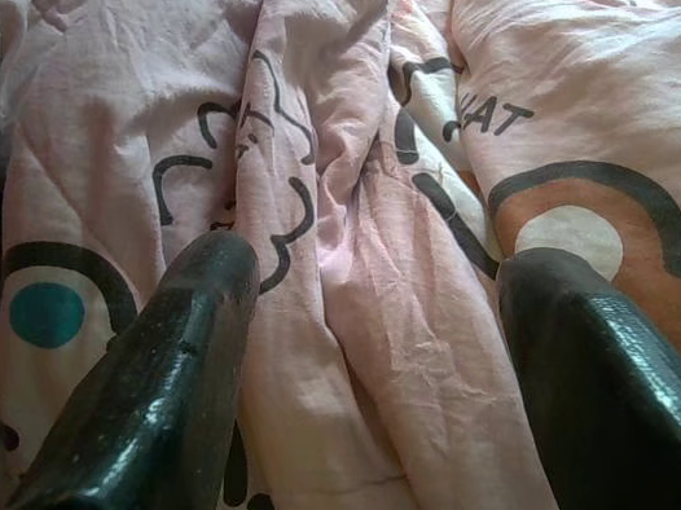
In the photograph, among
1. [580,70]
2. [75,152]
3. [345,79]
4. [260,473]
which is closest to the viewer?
[75,152]

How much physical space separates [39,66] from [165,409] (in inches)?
8.00

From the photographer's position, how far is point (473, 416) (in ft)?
0.676

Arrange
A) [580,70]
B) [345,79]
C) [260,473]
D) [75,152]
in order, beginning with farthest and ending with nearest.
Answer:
[345,79] > [580,70] > [260,473] > [75,152]

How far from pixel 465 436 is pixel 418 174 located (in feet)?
0.411

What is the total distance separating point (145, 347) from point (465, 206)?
0.675 ft

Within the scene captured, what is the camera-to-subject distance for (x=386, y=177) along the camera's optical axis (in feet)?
0.856

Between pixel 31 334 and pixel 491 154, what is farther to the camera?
pixel 491 154

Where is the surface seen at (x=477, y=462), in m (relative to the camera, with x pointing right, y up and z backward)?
(0.053, -0.081, -0.204)

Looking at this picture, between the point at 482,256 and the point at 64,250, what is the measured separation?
178 mm

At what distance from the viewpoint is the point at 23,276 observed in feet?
0.668

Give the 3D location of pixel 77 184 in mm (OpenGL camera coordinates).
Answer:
(-104, 28, -204)

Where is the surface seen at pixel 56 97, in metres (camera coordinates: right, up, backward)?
(-0.114, 0.063, -0.204)

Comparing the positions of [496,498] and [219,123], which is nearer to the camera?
[496,498]

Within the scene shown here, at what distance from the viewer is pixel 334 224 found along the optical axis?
0.792ft

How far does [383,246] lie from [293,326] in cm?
5.5

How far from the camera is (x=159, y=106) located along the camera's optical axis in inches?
8.72

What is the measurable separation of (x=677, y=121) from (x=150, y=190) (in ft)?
0.733

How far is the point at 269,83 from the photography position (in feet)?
0.809

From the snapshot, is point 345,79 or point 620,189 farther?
point 345,79

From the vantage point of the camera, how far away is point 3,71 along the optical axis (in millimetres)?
202

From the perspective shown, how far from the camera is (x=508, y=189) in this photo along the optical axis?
24.5 cm

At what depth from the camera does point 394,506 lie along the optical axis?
0.707ft
